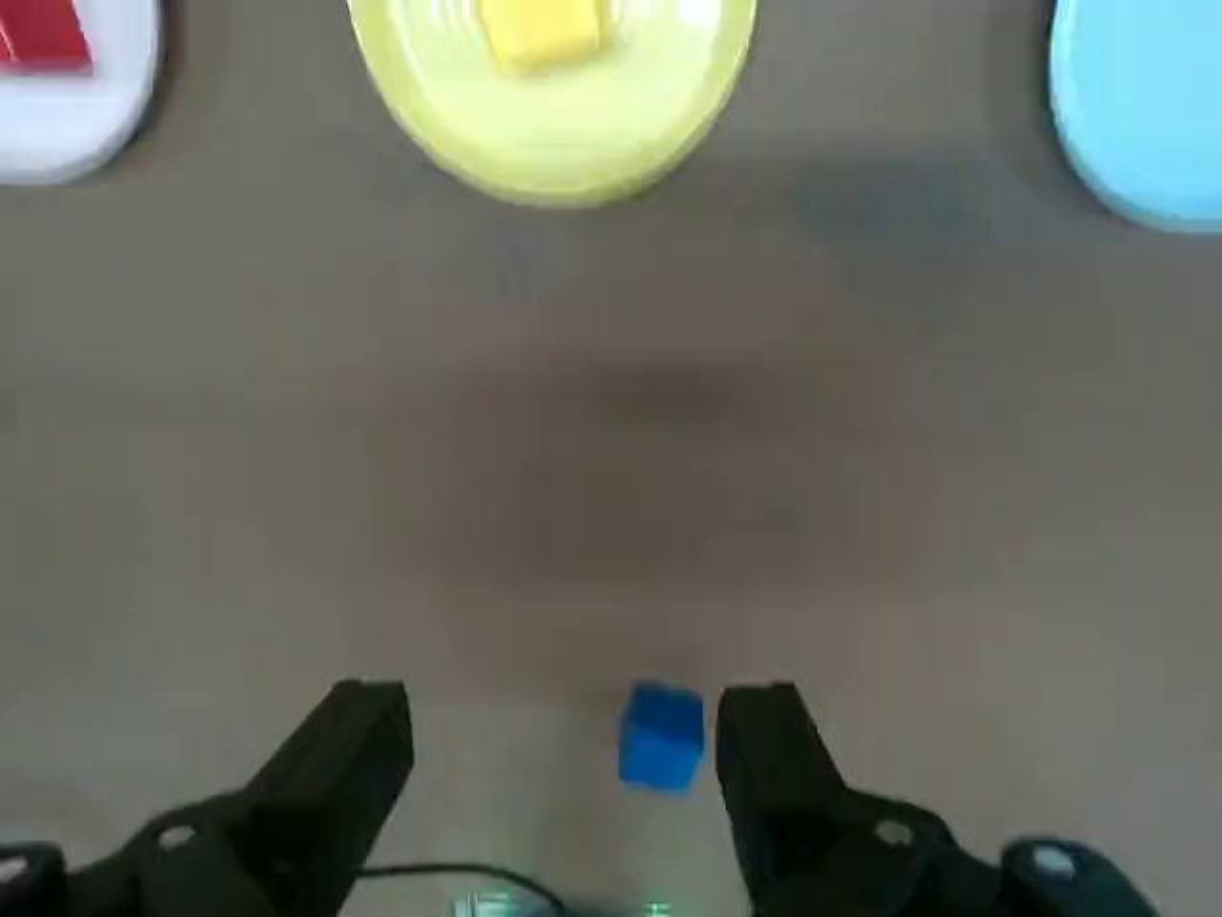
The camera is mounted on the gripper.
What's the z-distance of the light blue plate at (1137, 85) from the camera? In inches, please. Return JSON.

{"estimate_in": 13.3}

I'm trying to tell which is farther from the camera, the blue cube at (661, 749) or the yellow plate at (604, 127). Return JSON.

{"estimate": "blue cube"}

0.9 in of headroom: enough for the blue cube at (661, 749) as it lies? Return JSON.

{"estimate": false}

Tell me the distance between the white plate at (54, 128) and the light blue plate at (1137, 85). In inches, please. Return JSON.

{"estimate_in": 20.6}

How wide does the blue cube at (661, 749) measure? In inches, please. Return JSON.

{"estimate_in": 2.3}

